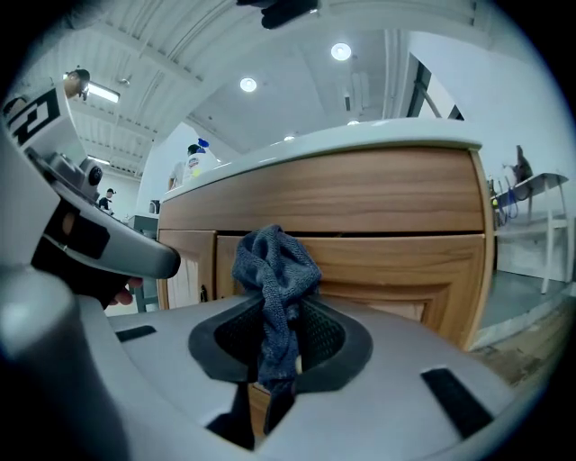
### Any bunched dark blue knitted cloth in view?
Yes.

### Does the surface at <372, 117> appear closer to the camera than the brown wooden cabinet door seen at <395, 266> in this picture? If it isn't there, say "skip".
No.

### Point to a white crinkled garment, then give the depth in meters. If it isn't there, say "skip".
skip

